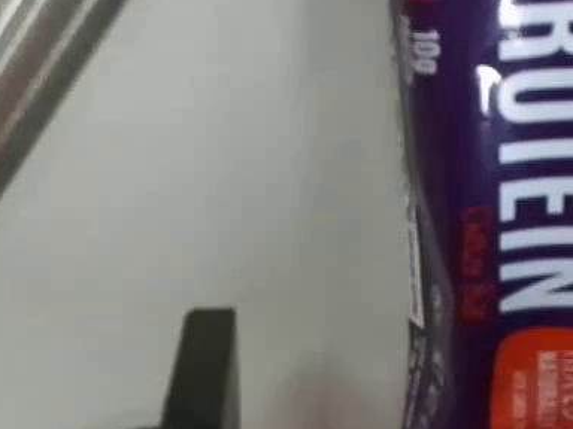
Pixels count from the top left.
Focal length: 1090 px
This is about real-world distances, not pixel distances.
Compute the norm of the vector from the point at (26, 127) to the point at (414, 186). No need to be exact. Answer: Approximately 7 cm.
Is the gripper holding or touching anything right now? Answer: Nothing that can be seen.
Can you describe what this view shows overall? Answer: A purple wrapped snack with white lettering lies along the right side of a plain, pale grey surface. A dark, blurry finger-like shape pokes up from the bottom edge, and a shiny metallic edge crosses the upper left corner.
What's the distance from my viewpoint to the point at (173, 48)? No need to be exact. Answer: Approximately 18 cm.
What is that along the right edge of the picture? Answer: It is a protein bar in a purple wrapper with white and red printing.
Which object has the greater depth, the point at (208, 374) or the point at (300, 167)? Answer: The point at (300, 167).
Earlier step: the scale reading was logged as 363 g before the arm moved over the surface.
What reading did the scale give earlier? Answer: 363 g
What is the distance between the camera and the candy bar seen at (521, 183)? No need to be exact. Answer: Approximately 16 cm.
